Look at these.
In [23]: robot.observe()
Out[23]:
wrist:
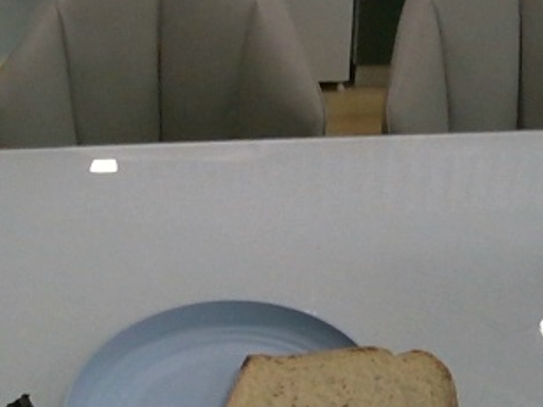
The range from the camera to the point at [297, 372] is 44 cm.
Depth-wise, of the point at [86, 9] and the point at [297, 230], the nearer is the point at [297, 230].
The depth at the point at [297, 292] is 57 cm.
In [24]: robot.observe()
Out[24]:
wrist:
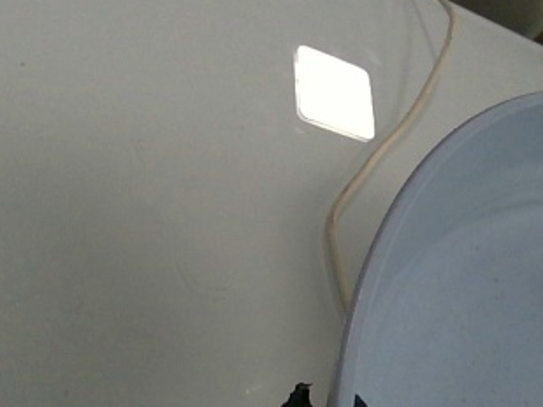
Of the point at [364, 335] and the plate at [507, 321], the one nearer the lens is the point at [364, 335].
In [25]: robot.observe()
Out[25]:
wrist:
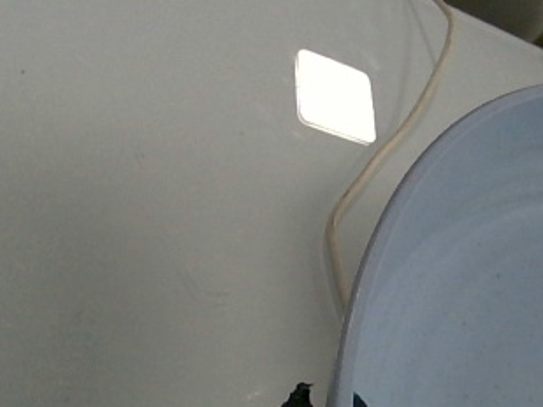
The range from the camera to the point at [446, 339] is 13 cm.
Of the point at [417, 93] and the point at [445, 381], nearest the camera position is the point at [445, 381].
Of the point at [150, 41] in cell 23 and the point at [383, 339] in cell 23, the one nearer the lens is the point at [383, 339] in cell 23.
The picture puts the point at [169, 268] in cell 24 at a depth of 42 cm.
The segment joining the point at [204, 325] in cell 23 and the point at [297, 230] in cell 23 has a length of 19 cm.
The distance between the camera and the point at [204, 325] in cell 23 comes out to 50 cm.
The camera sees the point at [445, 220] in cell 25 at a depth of 14 cm.
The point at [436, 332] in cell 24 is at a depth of 13 cm.
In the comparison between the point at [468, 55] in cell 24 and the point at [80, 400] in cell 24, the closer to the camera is the point at [80, 400] in cell 24.
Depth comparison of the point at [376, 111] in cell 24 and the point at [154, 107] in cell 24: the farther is the point at [376, 111] in cell 24.
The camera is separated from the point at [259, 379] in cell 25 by 42 cm.
